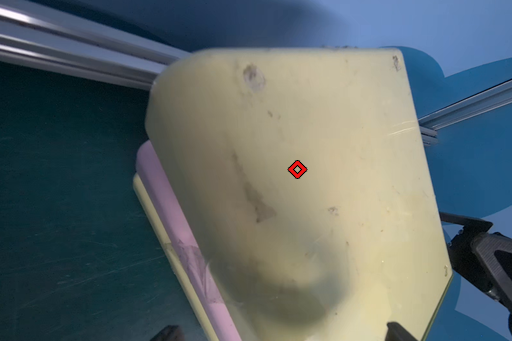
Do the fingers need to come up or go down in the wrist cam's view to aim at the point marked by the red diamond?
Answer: Up
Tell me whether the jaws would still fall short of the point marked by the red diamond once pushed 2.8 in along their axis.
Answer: No
